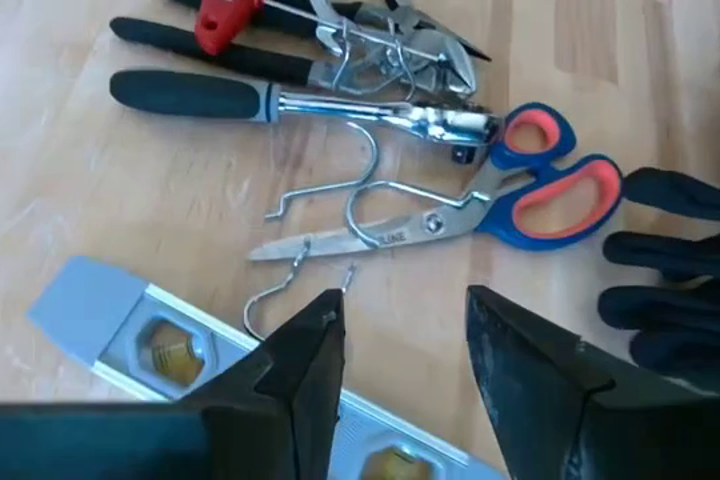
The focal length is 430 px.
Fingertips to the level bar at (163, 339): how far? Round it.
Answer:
5 in
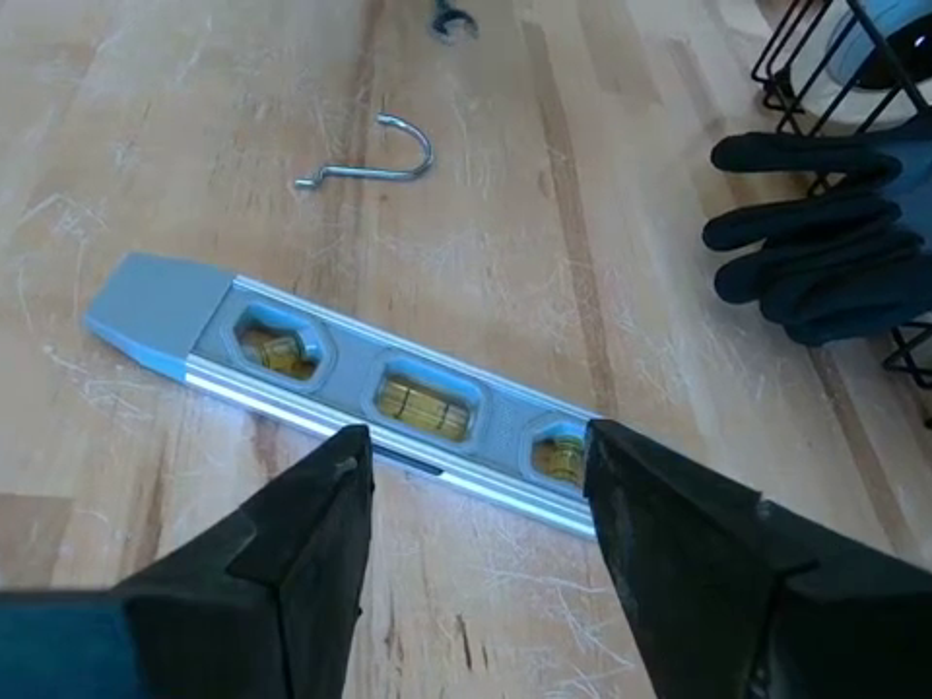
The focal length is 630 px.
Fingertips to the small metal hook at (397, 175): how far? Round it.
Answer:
8 in
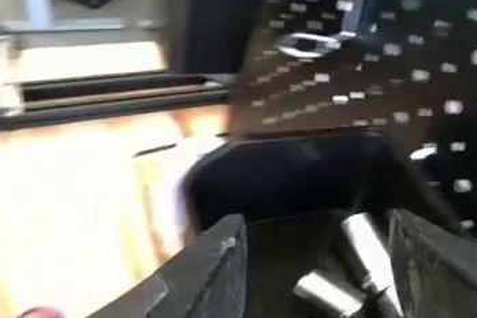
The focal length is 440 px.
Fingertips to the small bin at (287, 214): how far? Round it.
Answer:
4 in
